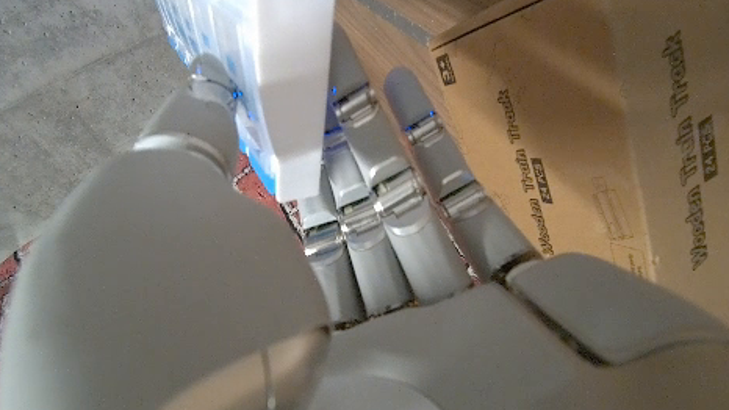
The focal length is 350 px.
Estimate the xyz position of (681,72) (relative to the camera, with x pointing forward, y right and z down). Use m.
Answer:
(0.176, 0.149, -0.057)

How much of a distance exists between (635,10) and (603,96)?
33 millimetres

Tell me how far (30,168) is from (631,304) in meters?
1.03

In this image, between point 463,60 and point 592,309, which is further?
point 463,60

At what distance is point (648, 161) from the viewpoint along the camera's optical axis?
18.1cm

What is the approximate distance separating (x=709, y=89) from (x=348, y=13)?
0.46 metres

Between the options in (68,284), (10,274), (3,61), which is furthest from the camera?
(10,274)

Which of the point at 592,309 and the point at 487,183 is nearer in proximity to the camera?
the point at 592,309

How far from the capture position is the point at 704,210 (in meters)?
0.20

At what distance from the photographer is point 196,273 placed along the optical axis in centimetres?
4.8

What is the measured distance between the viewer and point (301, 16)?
0.296 feet

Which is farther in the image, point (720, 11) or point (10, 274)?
point (10, 274)

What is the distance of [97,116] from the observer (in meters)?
0.75

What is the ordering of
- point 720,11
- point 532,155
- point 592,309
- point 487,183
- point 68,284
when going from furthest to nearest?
point 487,183 > point 532,155 > point 720,11 > point 592,309 > point 68,284

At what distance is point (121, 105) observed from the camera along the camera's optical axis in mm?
760

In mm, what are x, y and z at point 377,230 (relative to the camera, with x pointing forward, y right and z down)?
(115, 4, 8)

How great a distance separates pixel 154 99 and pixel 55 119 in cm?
19.3

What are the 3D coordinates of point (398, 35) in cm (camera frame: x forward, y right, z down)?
(44.6, 4.0, -19.2)

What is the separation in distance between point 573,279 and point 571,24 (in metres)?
0.15

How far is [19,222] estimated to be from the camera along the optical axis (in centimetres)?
76.6

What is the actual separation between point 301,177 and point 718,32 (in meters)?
0.21

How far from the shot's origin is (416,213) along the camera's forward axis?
0.11m

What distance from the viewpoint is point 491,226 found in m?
0.11
